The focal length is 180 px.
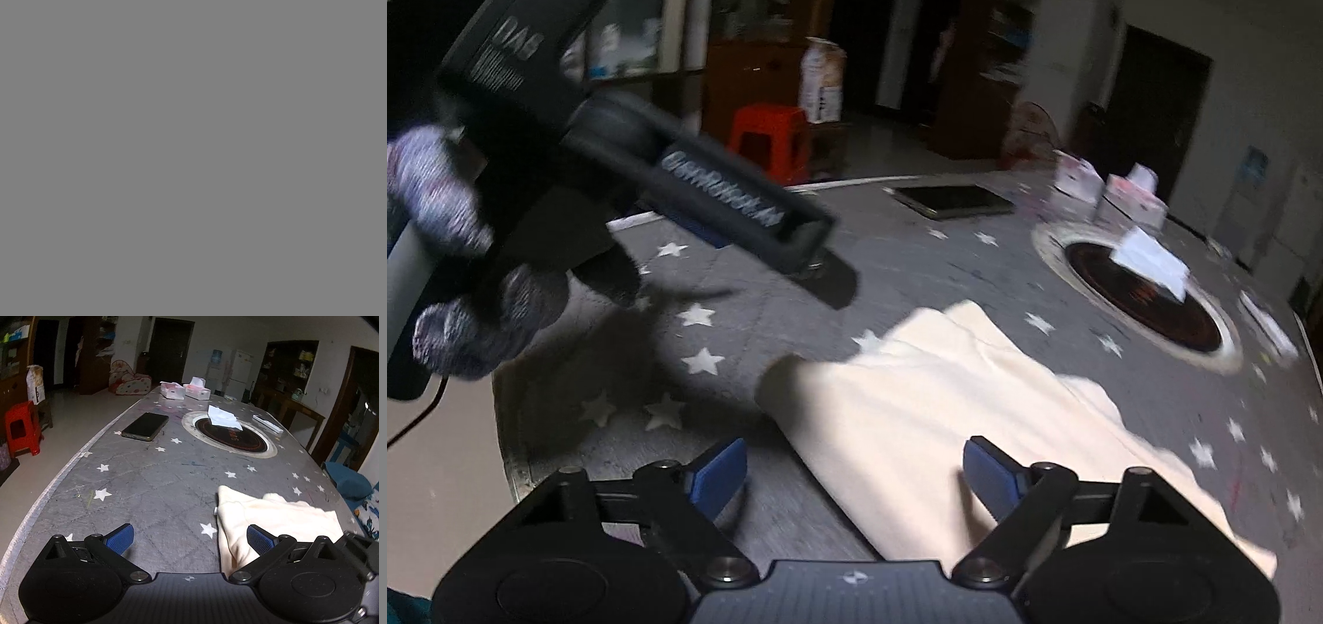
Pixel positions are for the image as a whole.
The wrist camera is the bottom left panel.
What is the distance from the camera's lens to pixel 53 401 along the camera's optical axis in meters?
2.404

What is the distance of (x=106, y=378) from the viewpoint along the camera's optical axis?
313.3 centimetres

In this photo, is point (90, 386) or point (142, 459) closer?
point (142, 459)

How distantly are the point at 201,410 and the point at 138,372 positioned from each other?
3882mm

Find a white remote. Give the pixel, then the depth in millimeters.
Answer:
[268, 424], 692 millimeters

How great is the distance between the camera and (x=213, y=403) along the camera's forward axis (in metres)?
0.797

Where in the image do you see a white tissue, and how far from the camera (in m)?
(224,416), 0.622 m

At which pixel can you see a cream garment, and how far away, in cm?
(272, 520), 23.7 cm

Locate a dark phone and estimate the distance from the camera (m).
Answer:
[145, 426], 0.415 m

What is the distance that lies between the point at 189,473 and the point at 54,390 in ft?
16.169

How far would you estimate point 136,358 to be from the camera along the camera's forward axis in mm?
3276

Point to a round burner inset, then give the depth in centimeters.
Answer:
(230, 434), 52.5 centimeters

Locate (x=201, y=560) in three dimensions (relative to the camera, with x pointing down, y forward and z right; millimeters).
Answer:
(90, 190, 13)

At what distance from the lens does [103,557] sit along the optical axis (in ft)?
0.231

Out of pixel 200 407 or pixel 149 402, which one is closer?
pixel 149 402

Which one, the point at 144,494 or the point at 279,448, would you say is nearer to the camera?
the point at 144,494

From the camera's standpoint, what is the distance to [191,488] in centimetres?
28.5

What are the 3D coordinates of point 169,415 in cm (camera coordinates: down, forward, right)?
(-21.4, 53.4, -6.7)

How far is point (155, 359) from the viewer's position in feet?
12.280

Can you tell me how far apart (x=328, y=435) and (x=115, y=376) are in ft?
14.009

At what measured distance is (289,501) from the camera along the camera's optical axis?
0.314 meters

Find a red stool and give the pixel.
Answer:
(23, 427)

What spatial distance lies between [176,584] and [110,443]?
1.157ft
